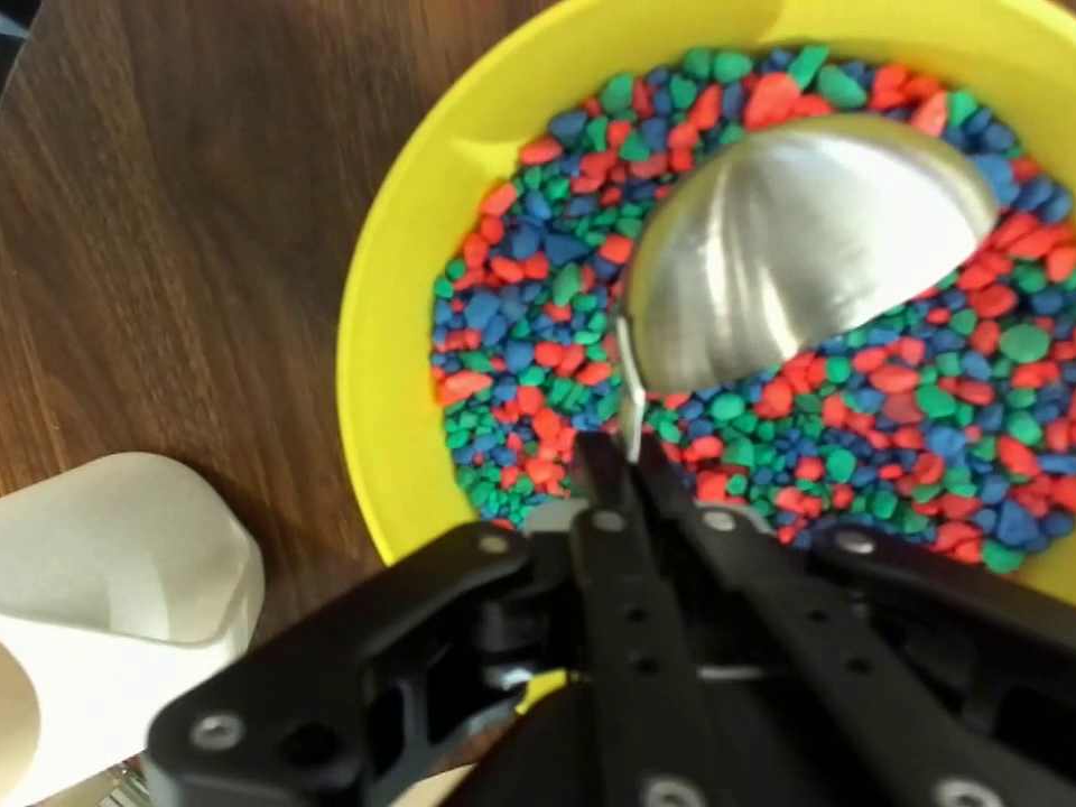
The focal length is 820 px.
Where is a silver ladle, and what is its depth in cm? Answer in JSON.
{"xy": [804, 241], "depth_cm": 12.8}
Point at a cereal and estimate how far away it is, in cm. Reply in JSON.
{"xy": [868, 414], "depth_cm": 18.9}
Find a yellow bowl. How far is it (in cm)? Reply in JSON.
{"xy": [391, 370], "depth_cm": 20.3}
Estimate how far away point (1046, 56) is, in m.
0.14
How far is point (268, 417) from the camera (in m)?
0.28
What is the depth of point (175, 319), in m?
0.29
